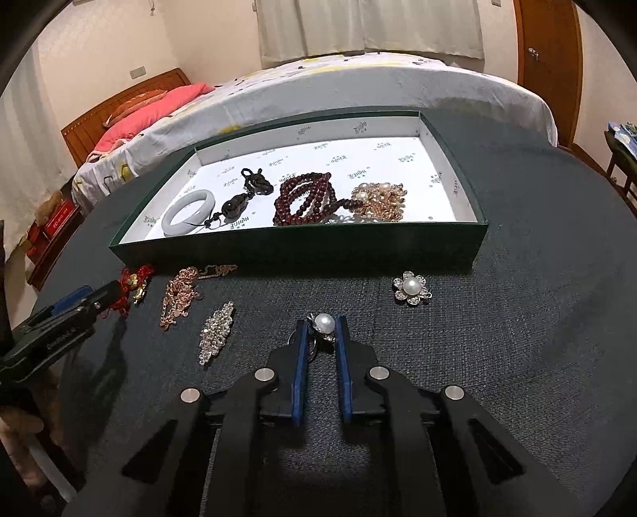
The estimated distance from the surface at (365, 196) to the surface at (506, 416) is 17.2 cm.
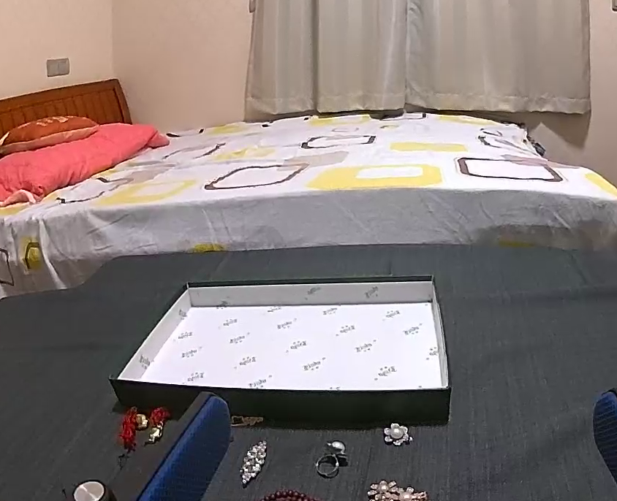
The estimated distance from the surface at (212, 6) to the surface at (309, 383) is 227.7 cm.
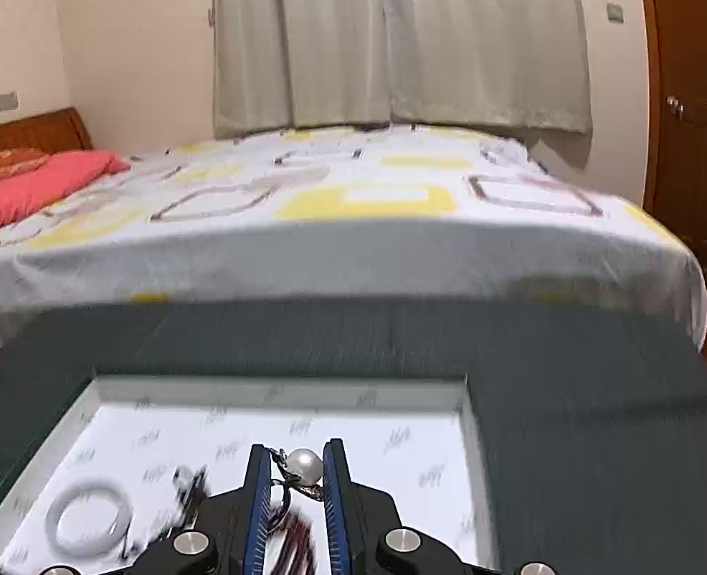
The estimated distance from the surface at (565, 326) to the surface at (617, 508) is 26.3 cm.
